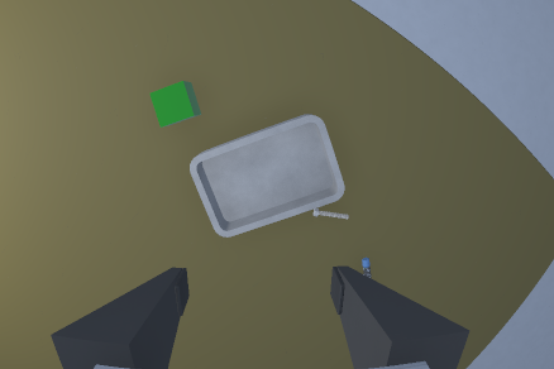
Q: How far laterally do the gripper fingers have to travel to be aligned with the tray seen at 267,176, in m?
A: 0.011 meters to the right.
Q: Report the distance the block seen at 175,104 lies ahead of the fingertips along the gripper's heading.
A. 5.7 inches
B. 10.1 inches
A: B. 10.1 inches
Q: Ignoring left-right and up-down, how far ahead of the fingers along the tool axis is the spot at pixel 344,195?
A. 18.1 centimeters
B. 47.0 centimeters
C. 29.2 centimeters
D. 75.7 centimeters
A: C. 29.2 centimeters
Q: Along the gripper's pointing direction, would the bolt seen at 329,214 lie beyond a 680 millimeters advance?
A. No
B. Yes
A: A. No
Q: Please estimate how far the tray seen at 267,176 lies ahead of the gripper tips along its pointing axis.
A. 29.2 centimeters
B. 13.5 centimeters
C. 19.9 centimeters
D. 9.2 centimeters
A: A. 29.2 centimeters
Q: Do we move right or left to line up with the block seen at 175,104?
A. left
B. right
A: A. left
